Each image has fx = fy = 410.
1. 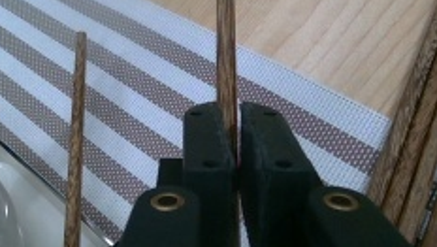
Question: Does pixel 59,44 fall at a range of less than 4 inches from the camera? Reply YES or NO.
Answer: NO.

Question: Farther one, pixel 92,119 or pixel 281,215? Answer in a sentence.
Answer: Pixel 92,119 is further away.

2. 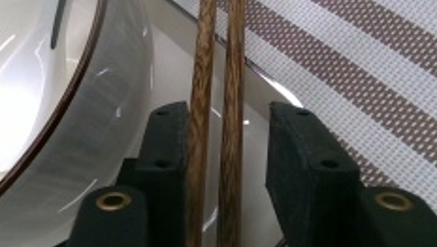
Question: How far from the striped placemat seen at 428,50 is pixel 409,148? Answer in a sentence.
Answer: The distance is about 1.3 inches.

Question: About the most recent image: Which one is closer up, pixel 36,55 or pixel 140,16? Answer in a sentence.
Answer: That's pixel 140,16.

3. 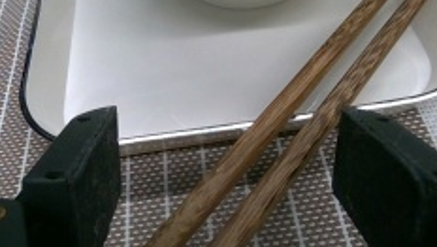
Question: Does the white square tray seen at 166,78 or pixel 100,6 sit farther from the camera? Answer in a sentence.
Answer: Pixel 100,6 is further away.

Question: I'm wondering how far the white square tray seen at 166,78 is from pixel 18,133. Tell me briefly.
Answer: About 2.4 inches, straight-line.

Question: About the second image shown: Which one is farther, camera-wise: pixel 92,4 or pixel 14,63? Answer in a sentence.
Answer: Pixel 14,63, it's more distant.

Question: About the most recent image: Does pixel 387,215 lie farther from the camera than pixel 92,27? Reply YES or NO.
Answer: NO.

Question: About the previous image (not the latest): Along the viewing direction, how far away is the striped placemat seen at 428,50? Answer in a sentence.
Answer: The striped placemat seen at 428,50 sits about 5.3 inches away.

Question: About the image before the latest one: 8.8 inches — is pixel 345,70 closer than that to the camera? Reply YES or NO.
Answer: YES.

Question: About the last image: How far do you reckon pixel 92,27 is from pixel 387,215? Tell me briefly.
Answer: Around 5.6 inches.

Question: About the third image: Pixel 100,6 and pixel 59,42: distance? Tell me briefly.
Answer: Looks like 1.2 inches.

